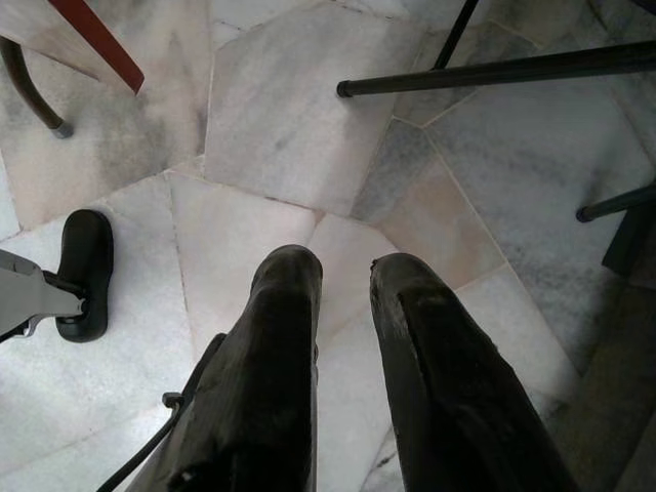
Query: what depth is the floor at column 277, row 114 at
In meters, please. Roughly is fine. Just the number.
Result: 0.63
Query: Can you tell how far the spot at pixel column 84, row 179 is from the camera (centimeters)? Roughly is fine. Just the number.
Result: 62
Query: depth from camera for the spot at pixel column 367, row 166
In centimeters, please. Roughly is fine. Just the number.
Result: 64
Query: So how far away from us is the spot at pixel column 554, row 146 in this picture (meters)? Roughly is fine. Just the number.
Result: 0.66
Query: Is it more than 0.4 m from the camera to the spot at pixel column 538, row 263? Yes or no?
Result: Yes.
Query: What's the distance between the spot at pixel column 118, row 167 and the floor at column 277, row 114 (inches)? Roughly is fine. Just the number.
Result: 10
